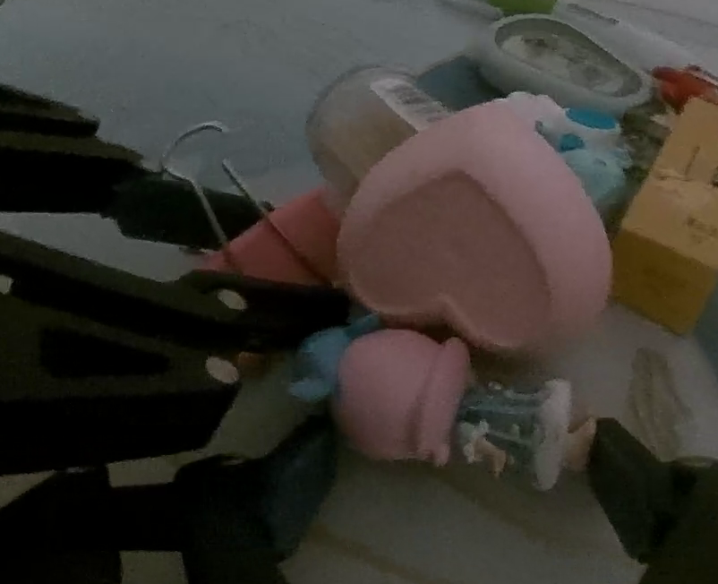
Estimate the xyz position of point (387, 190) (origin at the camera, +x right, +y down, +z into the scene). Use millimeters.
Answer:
(6, -22, 145)

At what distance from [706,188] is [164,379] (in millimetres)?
151

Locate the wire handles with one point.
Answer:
(215, 221)

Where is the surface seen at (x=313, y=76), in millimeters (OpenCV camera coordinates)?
(-24, -100, 302)

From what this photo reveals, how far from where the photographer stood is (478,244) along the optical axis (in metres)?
0.140

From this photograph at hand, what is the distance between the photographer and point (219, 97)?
0.305 metres

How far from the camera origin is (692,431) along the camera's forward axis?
0.532ft

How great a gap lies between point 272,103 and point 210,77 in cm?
4.8

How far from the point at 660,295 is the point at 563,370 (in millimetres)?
35

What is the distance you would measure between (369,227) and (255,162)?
5.22 inches

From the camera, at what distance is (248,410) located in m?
0.189

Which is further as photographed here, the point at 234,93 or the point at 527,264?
the point at 234,93

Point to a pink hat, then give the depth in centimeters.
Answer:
(390, 394), 13.2 centimeters

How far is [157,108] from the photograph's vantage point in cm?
30.8

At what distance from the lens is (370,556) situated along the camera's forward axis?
161 millimetres

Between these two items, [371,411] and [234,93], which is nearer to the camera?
[371,411]

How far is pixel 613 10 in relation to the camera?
315 millimetres

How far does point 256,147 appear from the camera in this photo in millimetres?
274
